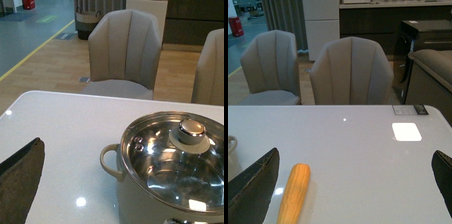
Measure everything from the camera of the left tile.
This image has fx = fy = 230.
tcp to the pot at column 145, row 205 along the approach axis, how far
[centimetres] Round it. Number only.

14

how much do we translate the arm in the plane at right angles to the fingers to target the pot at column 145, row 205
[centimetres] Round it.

right: 3, then down: 24

